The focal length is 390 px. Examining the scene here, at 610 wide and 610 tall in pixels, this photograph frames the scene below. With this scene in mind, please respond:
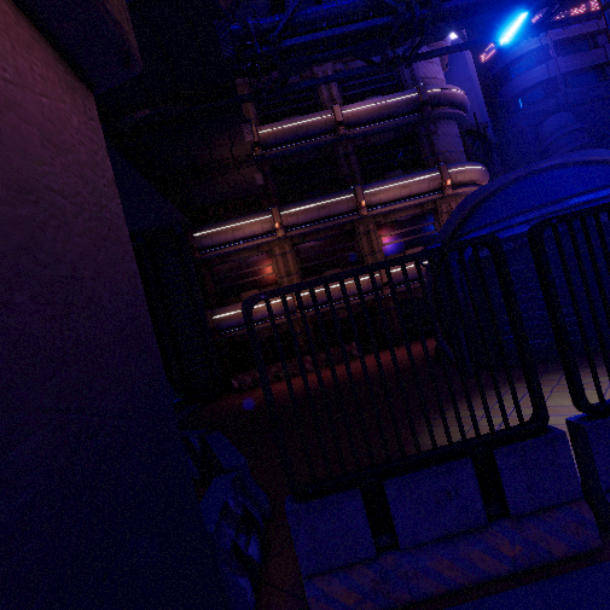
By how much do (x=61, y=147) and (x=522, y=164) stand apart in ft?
119

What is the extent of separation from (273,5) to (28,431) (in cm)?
2834

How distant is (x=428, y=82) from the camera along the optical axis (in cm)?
2367

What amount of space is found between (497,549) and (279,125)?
22.7 metres

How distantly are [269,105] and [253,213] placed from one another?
688 cm

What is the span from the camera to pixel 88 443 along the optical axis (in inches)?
72.1

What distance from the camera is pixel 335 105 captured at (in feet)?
72.8

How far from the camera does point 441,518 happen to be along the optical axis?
3.20 meters

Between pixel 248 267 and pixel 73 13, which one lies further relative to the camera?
pixel 248 267

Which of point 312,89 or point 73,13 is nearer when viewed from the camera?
point 73,13

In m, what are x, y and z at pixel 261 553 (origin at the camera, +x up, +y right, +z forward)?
(-2.85, -0.49, 4.31)

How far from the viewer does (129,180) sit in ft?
48.6

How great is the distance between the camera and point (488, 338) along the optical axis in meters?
10.3

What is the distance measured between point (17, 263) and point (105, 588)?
4.83 feet

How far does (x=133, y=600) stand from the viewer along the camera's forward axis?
1.82 m

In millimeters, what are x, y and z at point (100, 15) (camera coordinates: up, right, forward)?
(2049, -1445, 2838)

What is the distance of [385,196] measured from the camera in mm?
22120

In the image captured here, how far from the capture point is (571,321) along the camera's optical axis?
31.5 feet

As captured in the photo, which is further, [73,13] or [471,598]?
[471,598]

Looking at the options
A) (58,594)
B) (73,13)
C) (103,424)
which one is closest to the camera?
(58,594)

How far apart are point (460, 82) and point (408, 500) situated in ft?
121

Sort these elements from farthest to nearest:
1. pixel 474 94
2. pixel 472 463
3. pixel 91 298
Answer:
pixel 474 94 > pixel 472 463 > pixel 91 298

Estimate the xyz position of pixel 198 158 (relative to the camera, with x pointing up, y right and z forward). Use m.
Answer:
(5.92, -4.31, 16.02)
